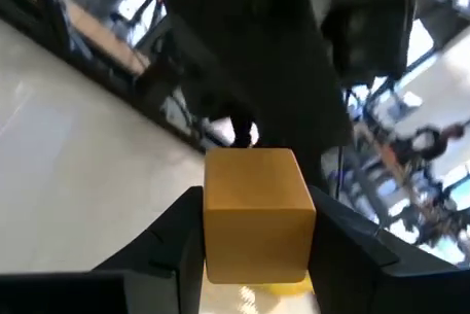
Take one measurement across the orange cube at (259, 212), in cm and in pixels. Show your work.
Actual span ≈ 3.9 cm
Edges: (259, 148), (259, 283)
Apparent span = 283 - 148 = 135 px
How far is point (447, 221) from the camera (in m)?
3.44
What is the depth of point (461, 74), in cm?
388.0
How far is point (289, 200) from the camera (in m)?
0.08
